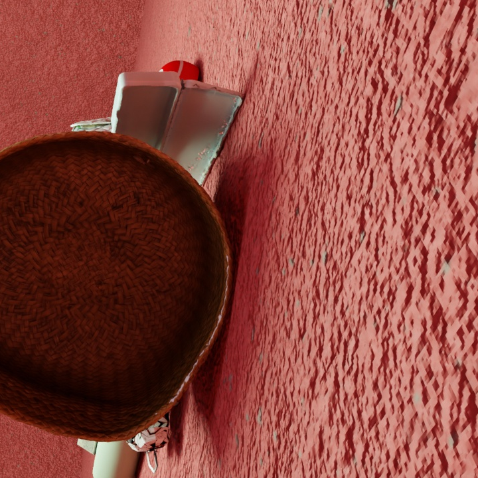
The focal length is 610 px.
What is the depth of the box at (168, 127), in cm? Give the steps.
Edge pixels: (116, 85), (225, 136)
Actual size ≈ 14.1 cm
Size in the image = √((225 - 116)² + (136 - 85)²) = 120 px
Depth = focal length × actual size / size in the image = 610 × 14.1 / 120 = 71.7 cm
